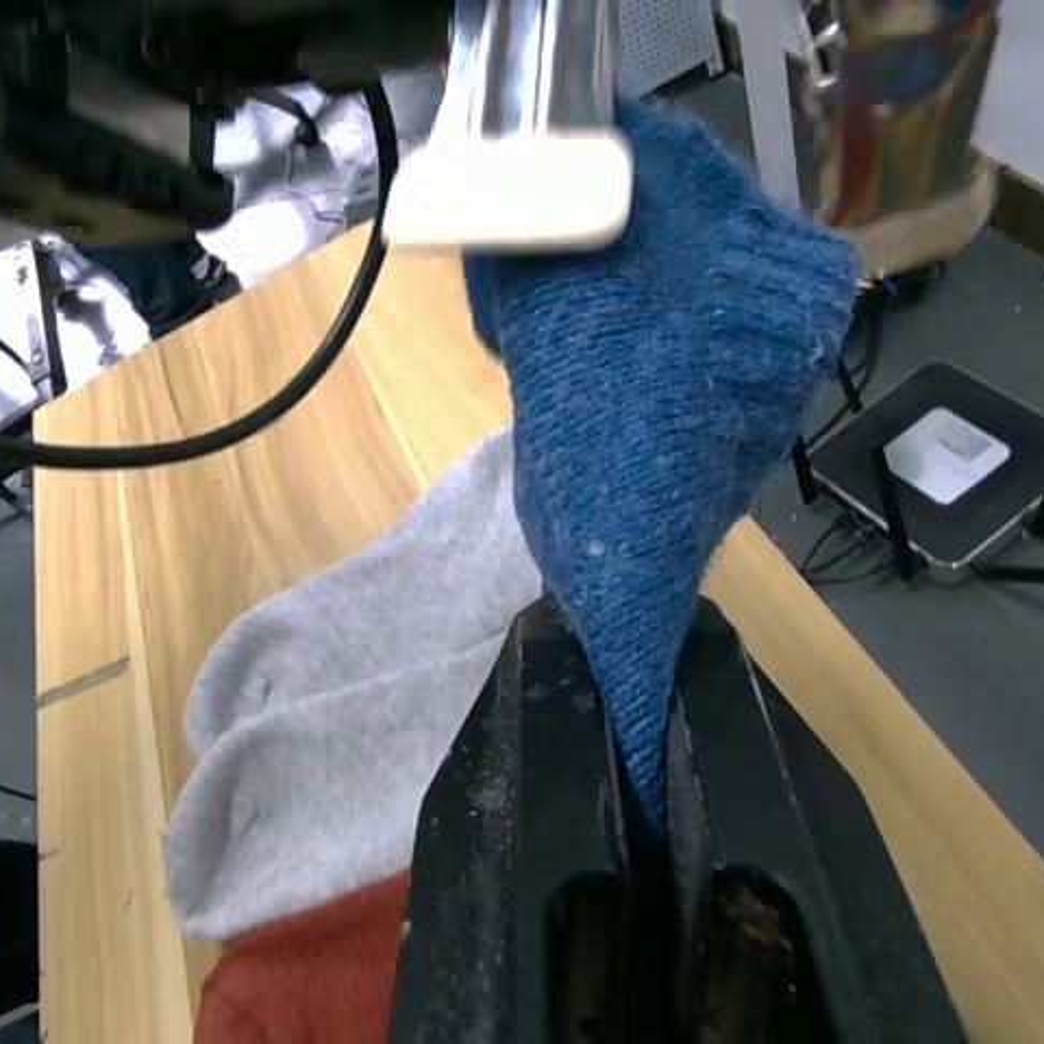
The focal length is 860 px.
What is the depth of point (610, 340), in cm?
8.5
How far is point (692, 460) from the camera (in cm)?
8.0
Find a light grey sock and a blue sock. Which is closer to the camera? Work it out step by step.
Light grey sock: at (333, 694), depth ≈ 31.8 cm
Blue sock: at (668, 353), depth ≈ 8.5 cm
Depths: 8.5 < 31.8
Closer to the camera: blue sock
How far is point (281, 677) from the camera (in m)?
0.330
